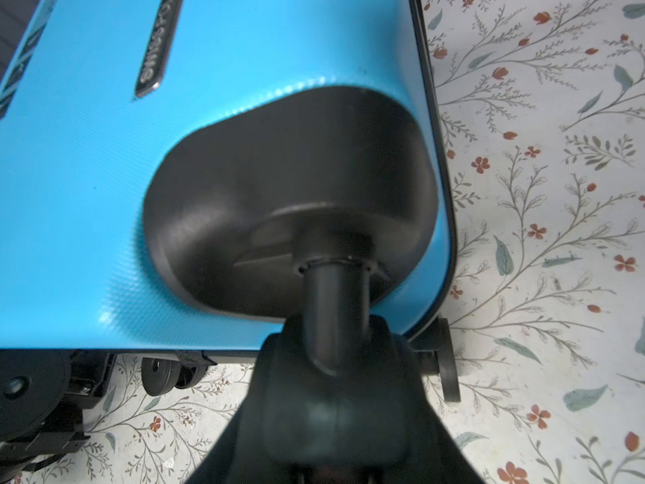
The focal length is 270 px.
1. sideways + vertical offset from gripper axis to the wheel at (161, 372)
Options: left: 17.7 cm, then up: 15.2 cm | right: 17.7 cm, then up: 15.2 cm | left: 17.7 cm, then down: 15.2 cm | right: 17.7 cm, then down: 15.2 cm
left: 17.7 cm, then down: 15.2 cm
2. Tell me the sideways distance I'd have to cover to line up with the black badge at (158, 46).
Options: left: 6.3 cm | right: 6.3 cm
left: 6.3 cm
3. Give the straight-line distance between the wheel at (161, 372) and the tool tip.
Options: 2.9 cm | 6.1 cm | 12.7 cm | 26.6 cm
26.6 cm
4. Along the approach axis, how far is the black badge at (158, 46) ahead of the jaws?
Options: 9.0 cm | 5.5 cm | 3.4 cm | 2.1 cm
5.5 cm
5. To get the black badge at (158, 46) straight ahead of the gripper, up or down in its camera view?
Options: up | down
up
